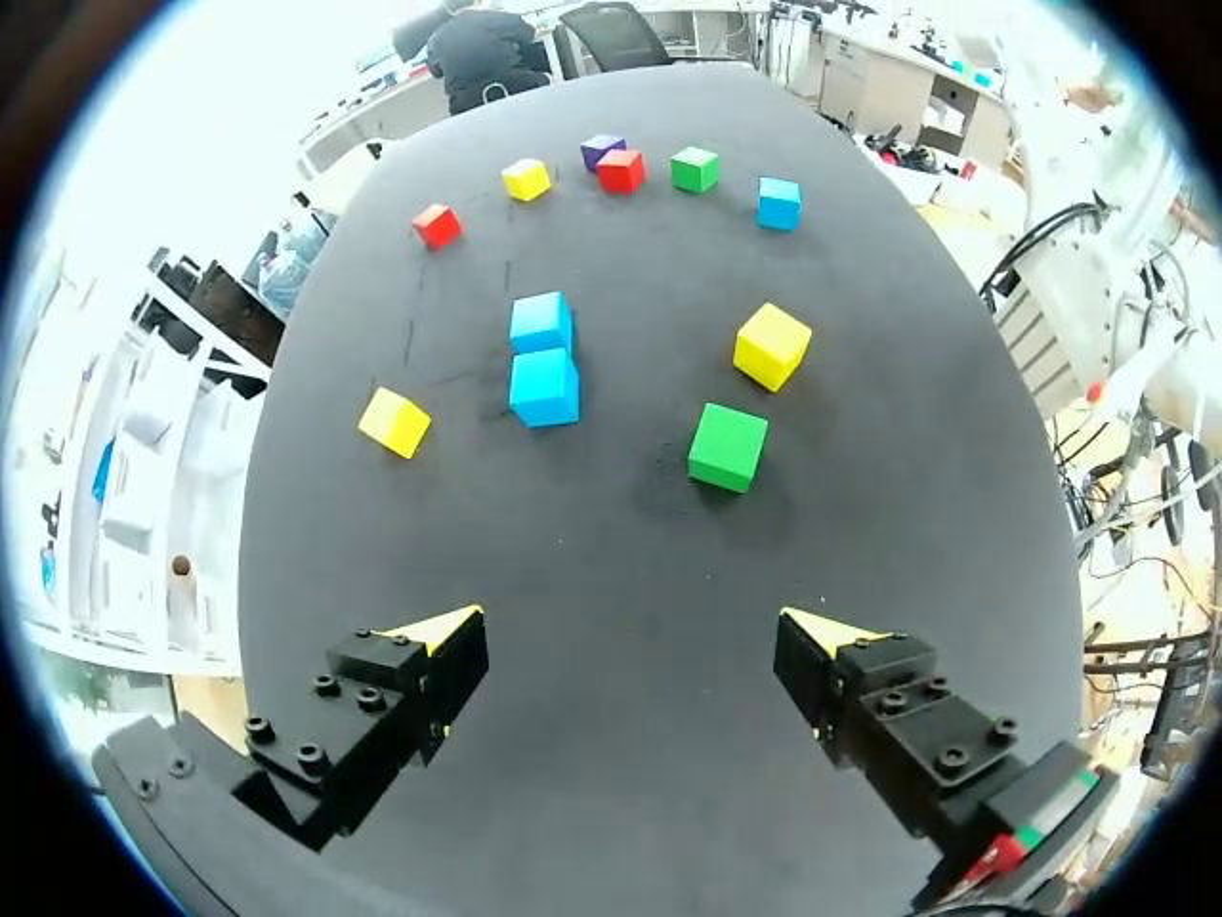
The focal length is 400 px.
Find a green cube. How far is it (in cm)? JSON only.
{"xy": [728, 447], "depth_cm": 17.5}
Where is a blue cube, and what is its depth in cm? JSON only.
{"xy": [545, 383], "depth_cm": 19.8}
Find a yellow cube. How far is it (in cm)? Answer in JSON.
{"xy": [770, 344], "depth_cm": 18.8}
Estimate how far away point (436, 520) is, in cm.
21.4
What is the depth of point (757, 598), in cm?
17.9
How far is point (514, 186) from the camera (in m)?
0.293
